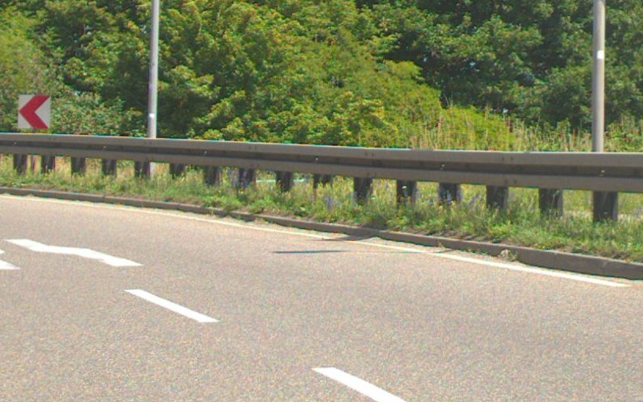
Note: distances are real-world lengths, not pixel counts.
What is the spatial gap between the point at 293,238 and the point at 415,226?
1.14 m

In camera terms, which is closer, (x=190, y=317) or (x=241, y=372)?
(x=241, y=372)

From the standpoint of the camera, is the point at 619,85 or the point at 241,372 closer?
the point at 241,372

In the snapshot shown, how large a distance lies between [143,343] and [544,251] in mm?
6951

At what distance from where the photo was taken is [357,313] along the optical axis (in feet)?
55.5

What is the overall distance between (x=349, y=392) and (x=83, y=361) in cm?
211

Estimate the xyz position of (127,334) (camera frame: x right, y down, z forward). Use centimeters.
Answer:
(-113, 77, 1587)

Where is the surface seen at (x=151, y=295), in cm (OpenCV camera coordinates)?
(-114, 64, 1850)

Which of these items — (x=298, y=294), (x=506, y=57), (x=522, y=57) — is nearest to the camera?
(x=298, y=294)

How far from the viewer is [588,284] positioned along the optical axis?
18745 mm

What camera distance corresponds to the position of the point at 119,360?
1447 centimetres

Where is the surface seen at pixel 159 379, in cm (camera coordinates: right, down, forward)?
(-80, 87, 1349)

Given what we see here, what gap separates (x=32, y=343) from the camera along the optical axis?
15508mm

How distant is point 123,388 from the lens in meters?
13.1

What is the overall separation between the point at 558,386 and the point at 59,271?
348 inches

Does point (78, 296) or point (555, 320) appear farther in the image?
point (78, 296)

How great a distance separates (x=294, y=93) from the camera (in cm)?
5713

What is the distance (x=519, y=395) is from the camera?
12.7 metres

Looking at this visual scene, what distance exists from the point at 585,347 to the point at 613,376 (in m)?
1.43

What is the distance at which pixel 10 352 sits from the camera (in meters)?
14.9

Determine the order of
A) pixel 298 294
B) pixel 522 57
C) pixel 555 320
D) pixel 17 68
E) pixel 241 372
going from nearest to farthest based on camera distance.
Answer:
pixel 241 372 < pixel 555 320 < pixel 298 294 < pixel 17 68 < pixel 522 57

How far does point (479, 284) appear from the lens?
1894 centimetres

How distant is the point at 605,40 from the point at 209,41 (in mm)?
13480
